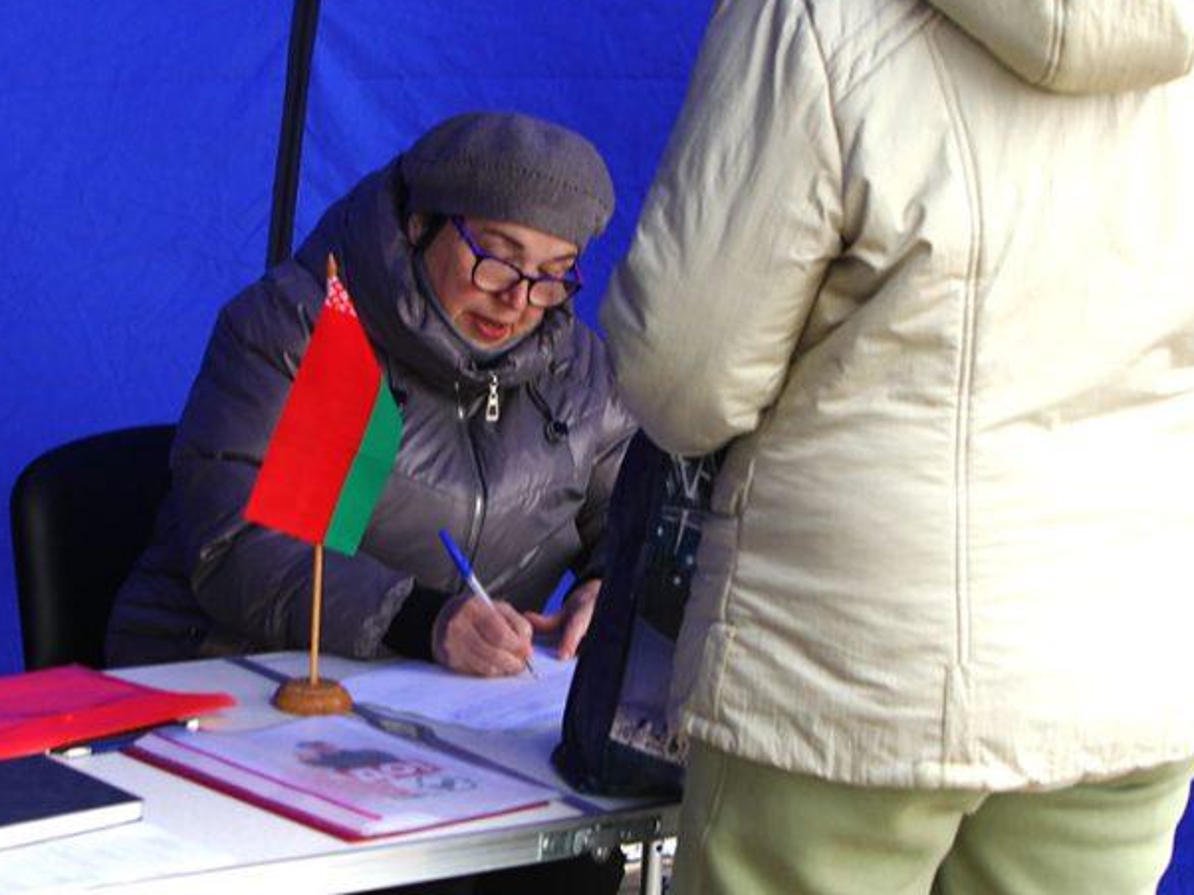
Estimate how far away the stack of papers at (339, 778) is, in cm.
242.4
